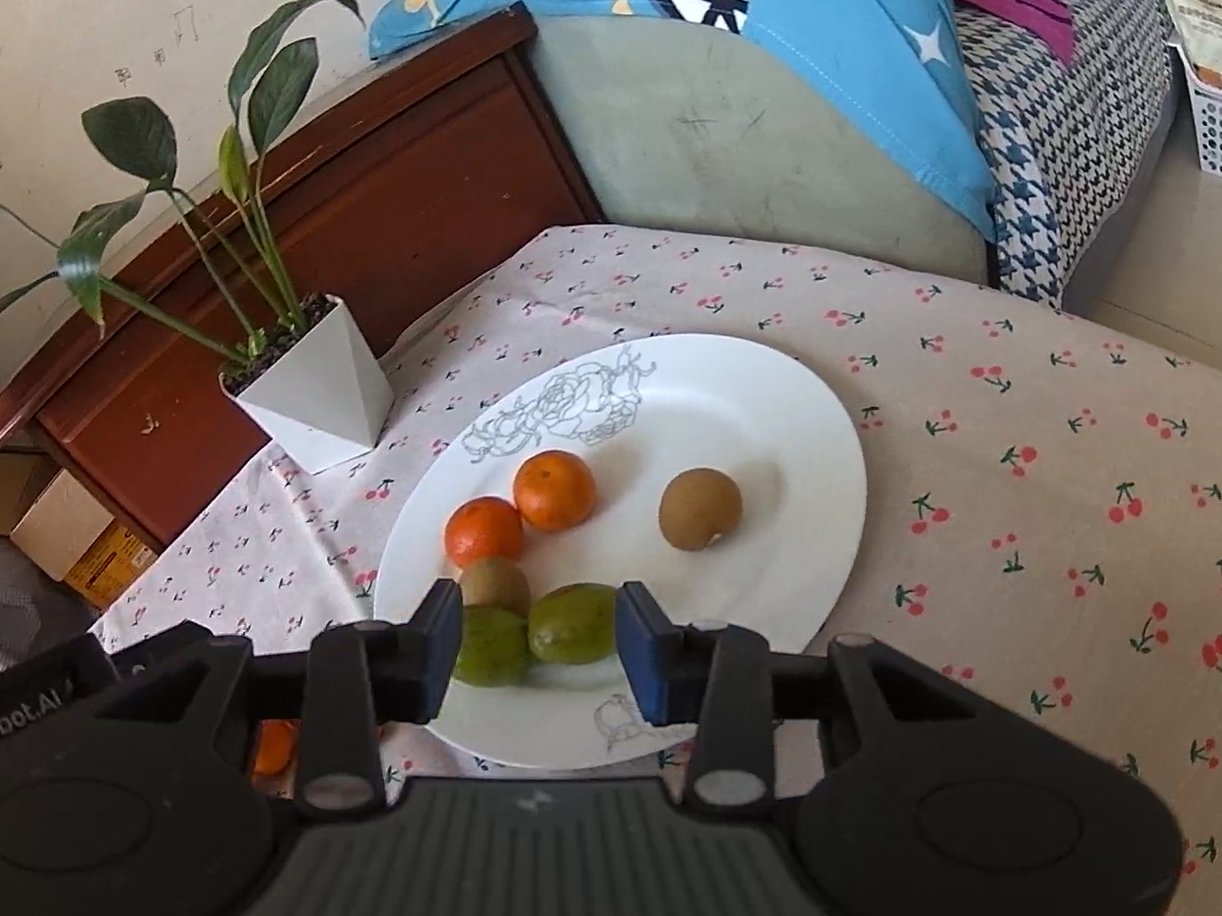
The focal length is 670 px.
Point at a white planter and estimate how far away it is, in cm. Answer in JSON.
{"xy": [326, 397], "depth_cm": 38.0}
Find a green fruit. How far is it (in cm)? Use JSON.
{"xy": [574, 622], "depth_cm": 20.4}
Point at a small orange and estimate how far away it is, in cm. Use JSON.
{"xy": [553, 489], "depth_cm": 25.7}
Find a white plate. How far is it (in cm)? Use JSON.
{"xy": [648, 409], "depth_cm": 29.5}
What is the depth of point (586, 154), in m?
0.505
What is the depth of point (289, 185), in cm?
39.5
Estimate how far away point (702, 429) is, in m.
0.270
